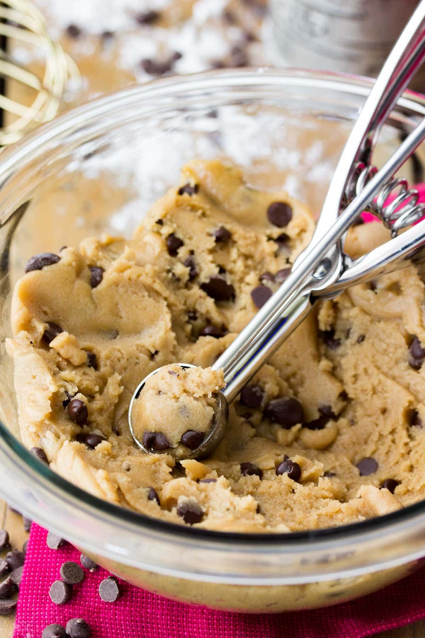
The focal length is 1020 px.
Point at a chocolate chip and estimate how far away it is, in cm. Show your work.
Pixel: (285, 411)
Endpoints: (265, 409), (303, 414)
Size in the image = √((303 - 265)² + (414 - 409)²) = 38 px
Actual size ≈ 1.3 cm
Distance = focal length · actual size / size in the image = 1020 · 1.3 / 38 = 34.9 cm
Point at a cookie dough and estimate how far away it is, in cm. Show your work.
Pixel: (176, 408)
Endpoints: (141, 442), (221, 370)
Size in the image = √((221 - 141)² + (442 - 370)²) = 108 px
Actual size ≈ 3.4 cm
Distance = focal length · actual size / size in the image = 1020 · 3.4 / 108 = 32.1 cm
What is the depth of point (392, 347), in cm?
34.7
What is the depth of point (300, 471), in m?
0.32
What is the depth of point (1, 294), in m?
0.35
